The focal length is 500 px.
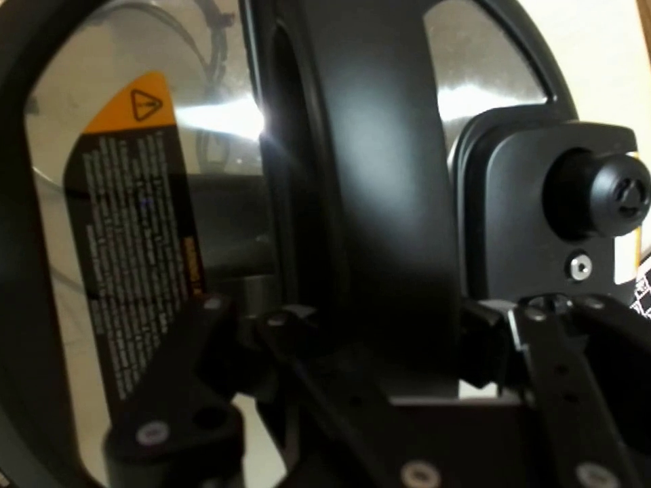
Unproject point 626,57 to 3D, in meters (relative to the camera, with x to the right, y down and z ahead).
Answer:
(0.310, -0.193, 0.532)

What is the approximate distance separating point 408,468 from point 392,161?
69mm

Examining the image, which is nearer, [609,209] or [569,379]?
[569,379]

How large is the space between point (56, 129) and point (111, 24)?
0.110ft

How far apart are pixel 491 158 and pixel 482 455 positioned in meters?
0.11

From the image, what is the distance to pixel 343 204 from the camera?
0.12 m

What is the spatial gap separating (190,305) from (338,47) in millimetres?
73

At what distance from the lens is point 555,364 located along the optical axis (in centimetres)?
9.9

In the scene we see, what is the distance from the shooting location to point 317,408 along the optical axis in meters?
0.09

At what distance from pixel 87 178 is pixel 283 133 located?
5.8cm

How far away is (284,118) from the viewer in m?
0.14

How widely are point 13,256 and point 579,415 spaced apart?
14.3 cm

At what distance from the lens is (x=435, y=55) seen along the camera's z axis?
173 millimetres

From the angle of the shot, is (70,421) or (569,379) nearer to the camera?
(569,379)

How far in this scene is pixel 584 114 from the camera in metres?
0.53

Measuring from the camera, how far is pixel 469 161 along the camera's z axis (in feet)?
0.57

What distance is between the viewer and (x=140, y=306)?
14.5 centimetres

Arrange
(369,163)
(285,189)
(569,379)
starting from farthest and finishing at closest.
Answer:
(285,189), (369,163), (569,379)

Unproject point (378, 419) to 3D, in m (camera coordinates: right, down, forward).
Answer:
(0.009, 0.029, 0.083)

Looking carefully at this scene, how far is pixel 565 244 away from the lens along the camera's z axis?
0.18 metres

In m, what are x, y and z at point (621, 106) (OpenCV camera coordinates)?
(0.310, -0.145, 0.540)

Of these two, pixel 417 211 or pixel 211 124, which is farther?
pixel 211 124

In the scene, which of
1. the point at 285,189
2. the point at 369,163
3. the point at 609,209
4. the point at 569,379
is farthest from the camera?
the point at 609,209
